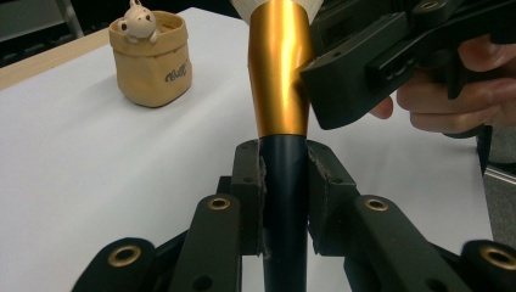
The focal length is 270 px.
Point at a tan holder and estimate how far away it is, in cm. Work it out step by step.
Pixel: (152, 63)
Edges: (115, 66), (187, 53)
Size in pixels = √((187 − 115)² + (66 − 53)²) = 73 px
Actual size ≈ 7.5 cm
Depth = focal length × actual size / size in pixels = 270 × 7.5 / 73 = 27.7 cm
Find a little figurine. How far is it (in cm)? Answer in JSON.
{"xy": [136, 26], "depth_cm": 23.0}
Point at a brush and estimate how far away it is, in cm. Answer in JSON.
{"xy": [278, 18], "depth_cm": 9.0}
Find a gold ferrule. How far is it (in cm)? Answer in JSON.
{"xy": [280, 44], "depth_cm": 8.9}
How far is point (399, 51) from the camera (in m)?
0.087
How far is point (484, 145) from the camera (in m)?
0.282
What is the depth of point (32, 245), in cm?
18.3
